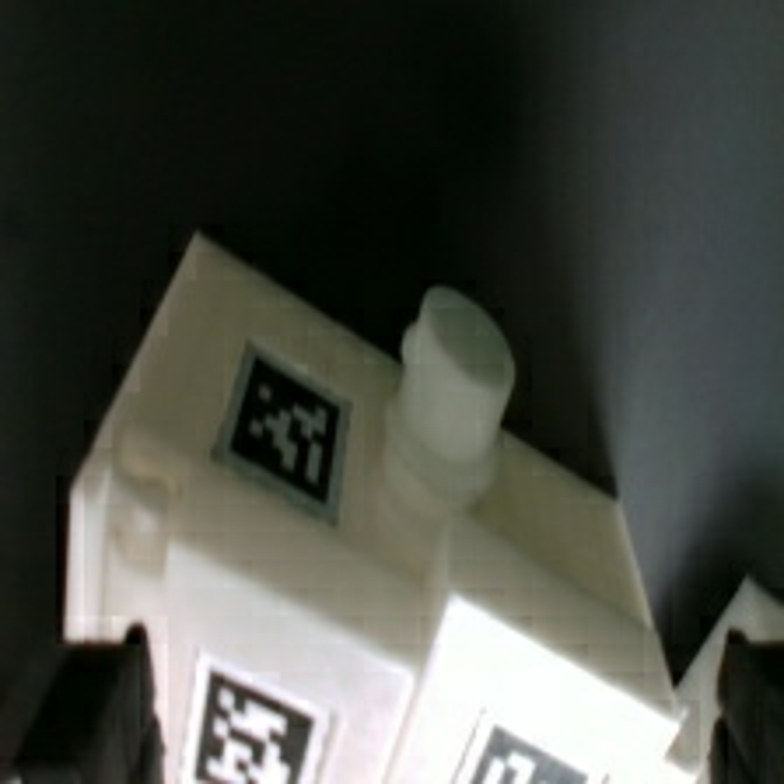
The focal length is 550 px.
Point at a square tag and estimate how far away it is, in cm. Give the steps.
Position in the image: (243, 729)
Edges: (192, 718), (323, 740)
Span in the image = sqrt((323 - 192)^2 + (740 - 718)^2) = 133 px
Physical span ≈ 2.5 cm
Distance = focal length * physical span / span in the image = 550 * 2.5 / 133 = 10.3 cm
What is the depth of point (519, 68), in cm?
12.3
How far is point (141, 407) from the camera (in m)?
0.104
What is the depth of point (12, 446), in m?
0.160
